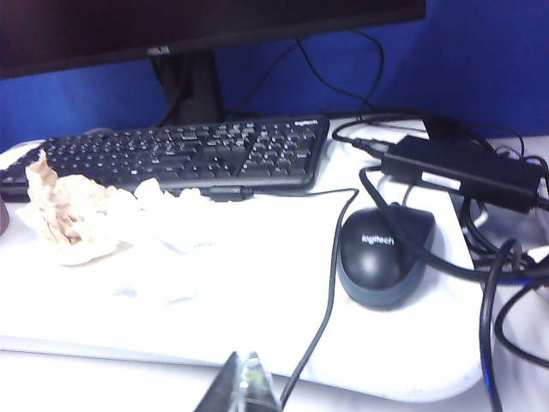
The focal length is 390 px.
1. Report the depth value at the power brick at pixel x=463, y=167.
The picture puts the power brick at pixel x=463, y=167 at a depth of 0.344 metres.
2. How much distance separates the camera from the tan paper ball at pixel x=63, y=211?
The camera is separated from the tan paper ball at pixel x=63, y=211 by 0.350 metres.
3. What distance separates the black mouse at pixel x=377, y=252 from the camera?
From the viewpoint of this photo, the black mouse at pixel x=377, y=252 is 0.239 metres away.
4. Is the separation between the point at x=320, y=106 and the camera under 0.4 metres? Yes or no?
no
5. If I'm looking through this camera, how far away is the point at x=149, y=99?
The distance between the lens and the point at x=149, y=99 is 0.670 metres.
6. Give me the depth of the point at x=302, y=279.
The camera depth at the point at x=302, y=279 is 0.281 metres.
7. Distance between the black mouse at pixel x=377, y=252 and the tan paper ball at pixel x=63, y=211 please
The Euclidean distance from the black mouse at pixel x=377, y=252 to the tan paper ball at pixel x=63, y=211 measures 0.276 metres.
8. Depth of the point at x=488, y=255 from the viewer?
The camera depth at the point at x=488, y=255 is 0.333 metres.
